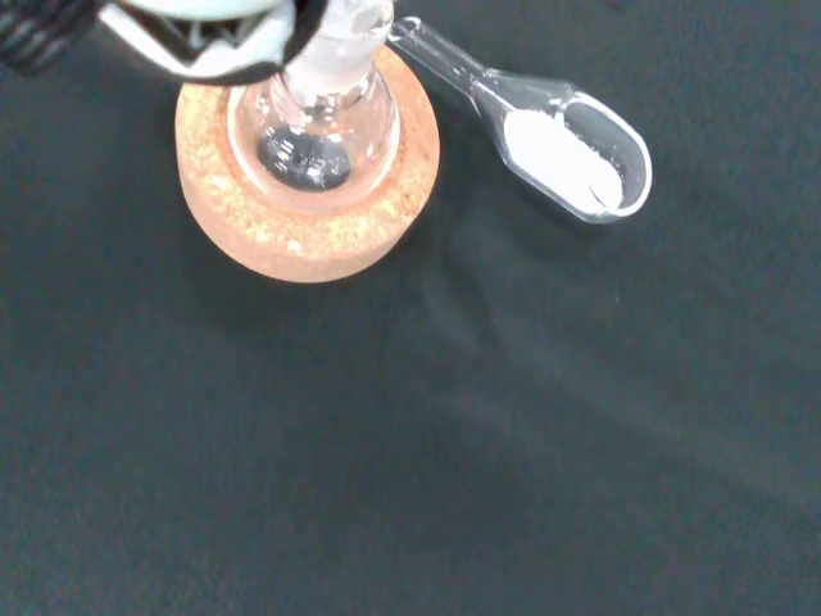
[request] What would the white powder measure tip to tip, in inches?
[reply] Approx. 2.0 inches
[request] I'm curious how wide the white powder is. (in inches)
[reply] Approx. 0.8 inches
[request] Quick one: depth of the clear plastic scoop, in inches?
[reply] Approx. 11.0 inches
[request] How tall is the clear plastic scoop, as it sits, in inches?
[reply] Approx. 0.9 inches
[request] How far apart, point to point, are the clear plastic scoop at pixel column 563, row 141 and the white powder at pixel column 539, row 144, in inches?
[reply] Approx. 0.4 inches
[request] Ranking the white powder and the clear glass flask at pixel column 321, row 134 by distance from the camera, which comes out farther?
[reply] The white powder
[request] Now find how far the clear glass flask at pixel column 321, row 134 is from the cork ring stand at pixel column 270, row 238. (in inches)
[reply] Approx. 1.3 inches
